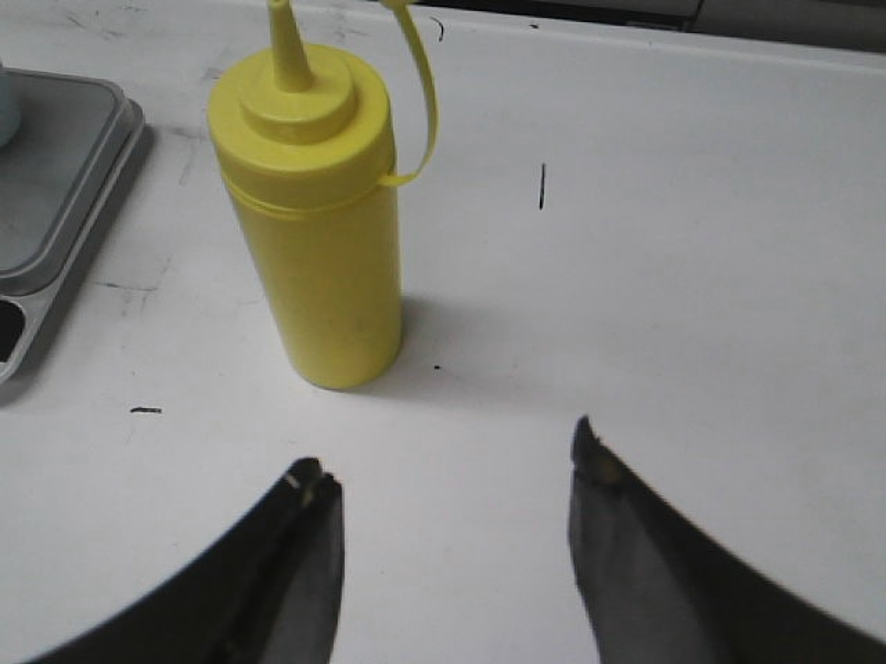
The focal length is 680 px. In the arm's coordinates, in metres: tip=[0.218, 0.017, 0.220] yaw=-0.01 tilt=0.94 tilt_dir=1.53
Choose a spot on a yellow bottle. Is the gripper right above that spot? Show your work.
Yellow bottle: pixel (323, 235)
Spot straight below the gripper: (442, 662)
Error right in the image: about -0.042 m
Error up in the image: about 0.120 m
Image right, in the arm's axes = (cos(yaw), sin(yaw)) = (cos(-0.01), sin(-0.01)) = (1.000, -0.010)
Image up, in the arm's axes = (-sin(yaw), cos(yaw)) = (0.010, 1.000)
Move = error right * image right + error up * image up = -0.042 * (1.000, -0.010) + 0.120 * (0.010, 1.000) = (-0.041, 0.120) m
Target = tip + move = (0.218, 0.017) + (-0.041, 0.120) = (0.177, 0.137) m
Length of the move = sqrt((-0.041)^2 + 0.120^2) = 0.127 m
Lined up (within 0.02 m)? 0.127 >= 0.02, so no
